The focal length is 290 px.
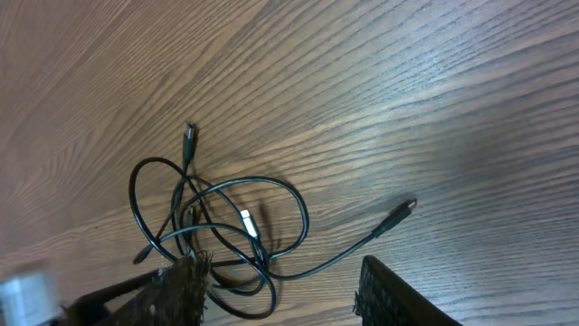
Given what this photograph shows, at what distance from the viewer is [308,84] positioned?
0.833 ft

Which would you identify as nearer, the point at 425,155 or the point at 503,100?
the point at 503,100

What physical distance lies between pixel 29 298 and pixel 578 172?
0.376 m

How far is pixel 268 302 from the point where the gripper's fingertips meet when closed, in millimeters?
262

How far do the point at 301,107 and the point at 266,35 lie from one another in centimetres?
7.2

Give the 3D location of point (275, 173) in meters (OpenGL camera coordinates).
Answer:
(-0.011, -0.012, -0.287)

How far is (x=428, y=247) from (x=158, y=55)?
1.092 feet

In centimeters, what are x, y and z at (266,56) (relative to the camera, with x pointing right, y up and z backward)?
(-1.9, 9.6, -26.7)

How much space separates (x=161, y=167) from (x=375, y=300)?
0.338 meters

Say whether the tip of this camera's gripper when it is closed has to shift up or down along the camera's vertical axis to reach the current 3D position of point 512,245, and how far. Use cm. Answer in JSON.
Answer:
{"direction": "down", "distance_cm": 2.5}

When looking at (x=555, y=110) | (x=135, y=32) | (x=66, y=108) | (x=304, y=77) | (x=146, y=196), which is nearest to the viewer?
(x=555, y=110)

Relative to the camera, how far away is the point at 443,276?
0.763ft

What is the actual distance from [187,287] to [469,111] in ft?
0.690

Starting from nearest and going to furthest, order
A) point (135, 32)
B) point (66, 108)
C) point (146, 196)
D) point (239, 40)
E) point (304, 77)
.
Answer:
point (304, 77) < point (239, 40) < point (135, 32) < point (146, 196) < point (66, 108)

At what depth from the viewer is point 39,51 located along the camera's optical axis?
44.4 cm

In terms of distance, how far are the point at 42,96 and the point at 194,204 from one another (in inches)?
13.40

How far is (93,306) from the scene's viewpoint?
26.9cm

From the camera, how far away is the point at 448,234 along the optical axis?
0.225 metres

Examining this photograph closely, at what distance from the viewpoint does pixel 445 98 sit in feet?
0.683

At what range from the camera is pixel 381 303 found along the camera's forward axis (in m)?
0.075

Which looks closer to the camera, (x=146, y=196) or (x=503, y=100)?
(x=503, y=100)

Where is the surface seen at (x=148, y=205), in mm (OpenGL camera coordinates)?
(-185, -58, -391)

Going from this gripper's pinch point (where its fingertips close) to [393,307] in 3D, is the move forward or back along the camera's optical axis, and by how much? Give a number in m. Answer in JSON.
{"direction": "back", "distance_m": 0.027}

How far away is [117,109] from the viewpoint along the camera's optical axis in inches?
15.05

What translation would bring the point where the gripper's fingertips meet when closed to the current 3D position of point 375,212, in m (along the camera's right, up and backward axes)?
(0.076, -0.008, -0.154)

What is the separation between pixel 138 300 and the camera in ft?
0.205
